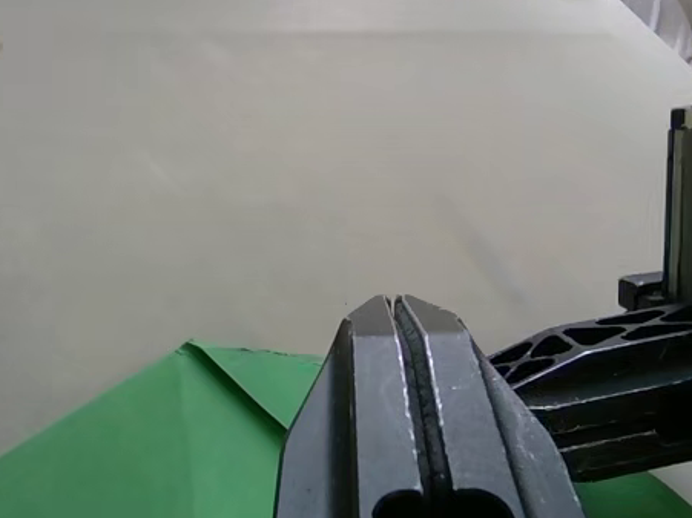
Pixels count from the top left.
<question>Find the distance between pixel (221, 77) and the camera. Use millimetres. No need to be exact.</question>
<answer>219</answer>
<question>how far away is pixel (408, 175) from the camera in this shot
Use millimetres. No need to be exact.</question>
<answer>236</answer>
<question>I want the one farther from the camera, pixel (220, 186) or pixel (169, 380).</question>
<answer>pixel (220, 186)</answer>
<question>ok so pixel (461, 373) and pixel (115, 340), which one is further away from the camera in this shot</question>
<answer>pixel (115, 340)</answer>
<question>Quick one: depth of pixel (49, 373) (millimetres)? No need to be exact.</question>
<answer>125</answer>
